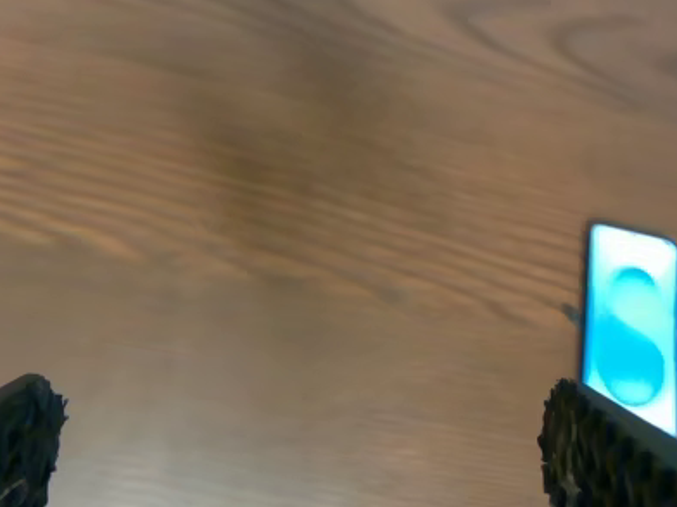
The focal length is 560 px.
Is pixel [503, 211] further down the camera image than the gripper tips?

No.

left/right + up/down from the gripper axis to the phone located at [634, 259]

The in-plane displacement from the gripper axis to the phone located at [634, 259] amounts to 248 millimetres to the right and 146 millimetres down.

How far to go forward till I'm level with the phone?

The remaining forward travel before the fingers are even with the phone is 292 millimetres.

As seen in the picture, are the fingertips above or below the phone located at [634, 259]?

In the picture, the fingertips are below the phone located at [634, 259].

